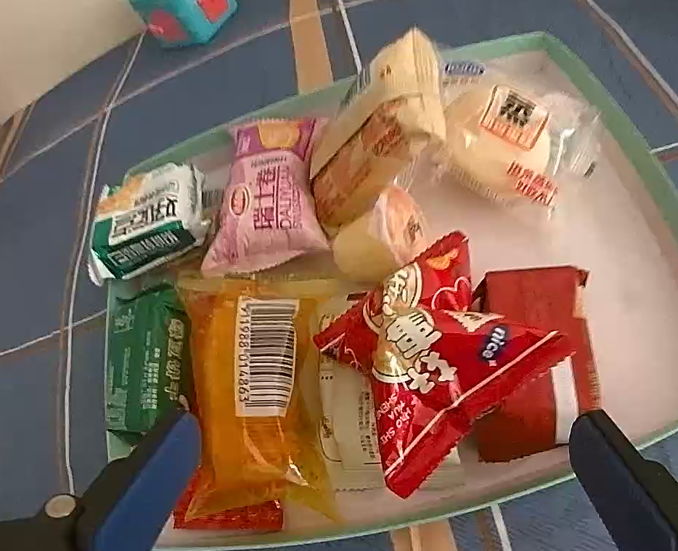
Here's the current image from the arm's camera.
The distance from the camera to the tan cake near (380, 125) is 17 centimeters.
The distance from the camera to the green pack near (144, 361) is 19 centimeters.
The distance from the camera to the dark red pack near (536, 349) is 12 centimeters.
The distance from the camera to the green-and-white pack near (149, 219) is 21 centimeters.
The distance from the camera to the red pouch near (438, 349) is 13 centimeters.
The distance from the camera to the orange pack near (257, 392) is 15 centimeters.
